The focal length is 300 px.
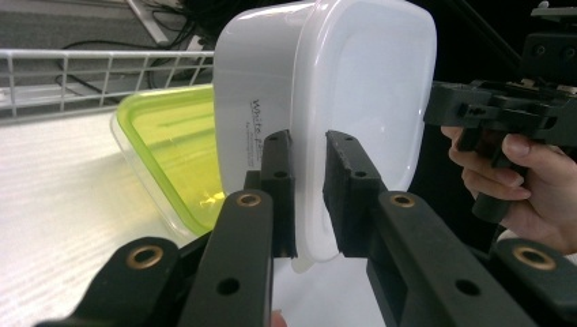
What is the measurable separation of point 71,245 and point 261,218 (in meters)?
0.167

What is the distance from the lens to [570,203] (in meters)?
0.219

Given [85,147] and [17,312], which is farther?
[85,147]

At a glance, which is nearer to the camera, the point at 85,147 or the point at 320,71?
the point at 320,71

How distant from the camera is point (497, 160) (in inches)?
8.06

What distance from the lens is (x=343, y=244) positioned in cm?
8.5

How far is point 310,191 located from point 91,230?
0.507ft

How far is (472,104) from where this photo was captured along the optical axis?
0.179 metres

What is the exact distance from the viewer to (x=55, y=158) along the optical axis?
197mm

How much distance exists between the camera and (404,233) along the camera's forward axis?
6.2 centimetres

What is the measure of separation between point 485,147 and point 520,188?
0.041 meters

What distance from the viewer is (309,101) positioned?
102 millimetres

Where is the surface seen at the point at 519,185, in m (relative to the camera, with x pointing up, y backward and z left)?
(-0.017, -0.224, -0.176)

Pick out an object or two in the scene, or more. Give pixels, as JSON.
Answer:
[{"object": "printed lettering", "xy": [256, 134]}, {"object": "green lid", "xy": [172, 145]}]

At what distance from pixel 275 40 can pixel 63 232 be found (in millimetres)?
170

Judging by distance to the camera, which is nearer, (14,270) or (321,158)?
(321,158)

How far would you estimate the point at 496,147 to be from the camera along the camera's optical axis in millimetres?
222

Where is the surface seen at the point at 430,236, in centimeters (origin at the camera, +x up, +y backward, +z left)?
(-1.5, -6.2, -3.0)
